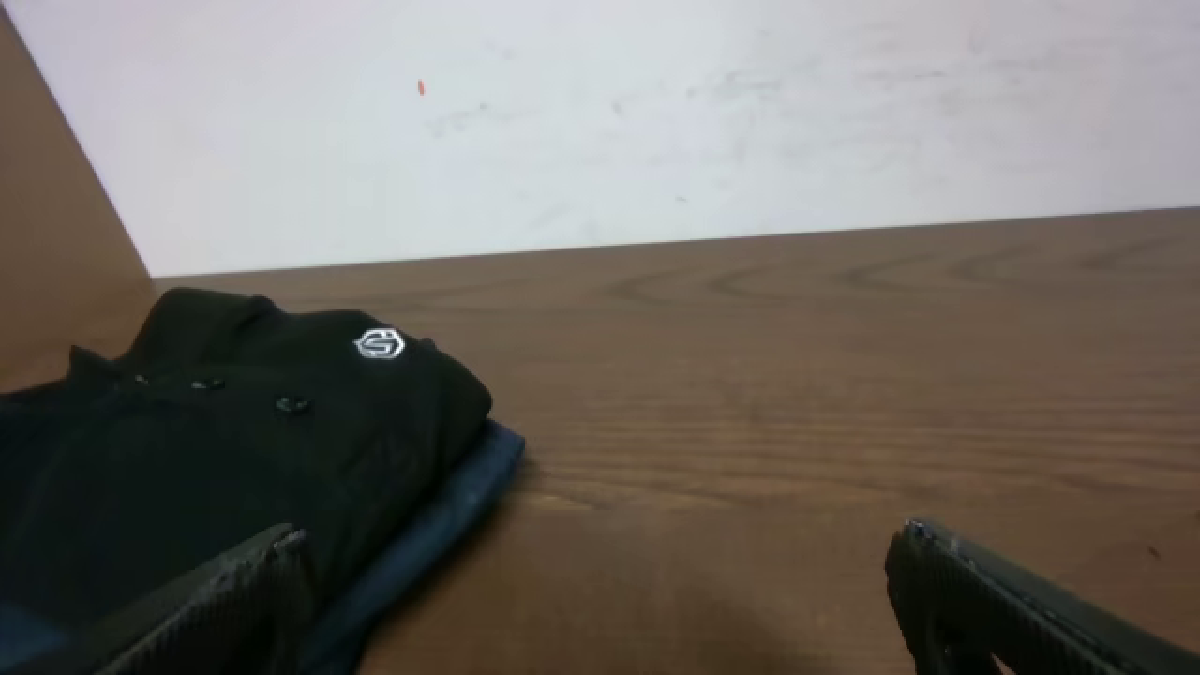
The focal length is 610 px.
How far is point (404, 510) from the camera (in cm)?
24.4
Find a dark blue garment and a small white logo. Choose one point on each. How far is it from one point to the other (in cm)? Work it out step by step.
Dark blue garment: pixel (473, 488), depth ≈ 28.1 cm
Small white logo: pixel (381, 344), depth ≈ 28.0 cm
Difference in the image plane ≈ 7.9 cm
Depth difference = 28.1 - 28.0 = 0.1 cm
Total distance = √(difference in the image plane² + depth difference²) = √(7.9² + 0.1²) = 7.9 cm
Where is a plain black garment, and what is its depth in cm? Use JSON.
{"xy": [244, 430], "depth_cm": 22.9}
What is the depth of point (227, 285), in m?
0.618
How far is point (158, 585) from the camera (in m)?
0.191
